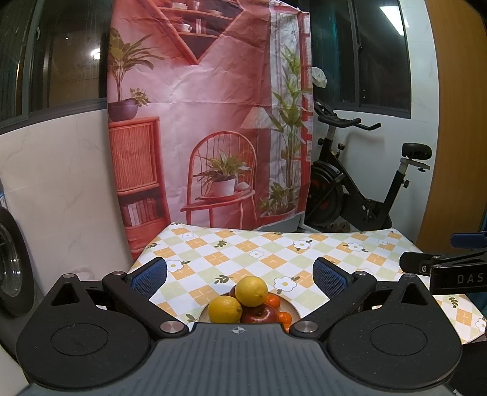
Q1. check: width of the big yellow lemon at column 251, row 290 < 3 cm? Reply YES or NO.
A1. NO

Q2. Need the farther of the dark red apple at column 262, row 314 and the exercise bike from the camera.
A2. The exercise bike

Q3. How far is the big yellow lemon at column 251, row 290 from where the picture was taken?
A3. 35.9 cm

